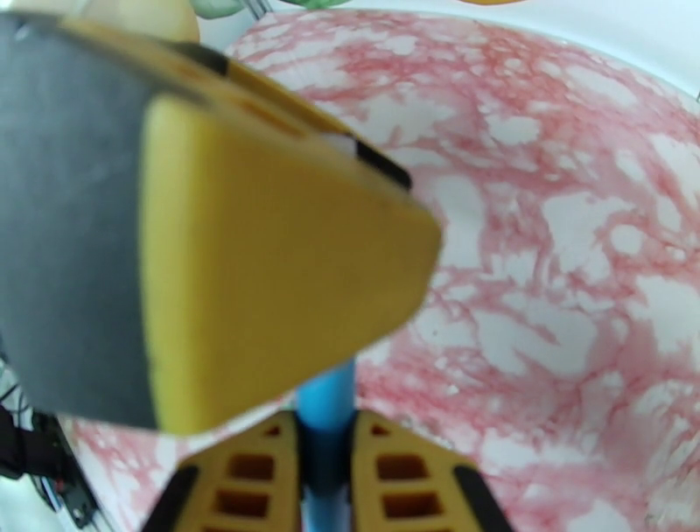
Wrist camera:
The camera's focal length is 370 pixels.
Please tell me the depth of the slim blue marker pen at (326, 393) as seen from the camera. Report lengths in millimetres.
The camera is 76 mm from the slim blue marker pen at (326, 393).
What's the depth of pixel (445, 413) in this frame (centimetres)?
Approximately 20.1 cm.
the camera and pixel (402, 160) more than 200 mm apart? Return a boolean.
true
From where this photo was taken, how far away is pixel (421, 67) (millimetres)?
It's about 341 mm away.
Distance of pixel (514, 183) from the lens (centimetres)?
I'd say 24.9 cm.
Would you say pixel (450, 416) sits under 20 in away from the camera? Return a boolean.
true
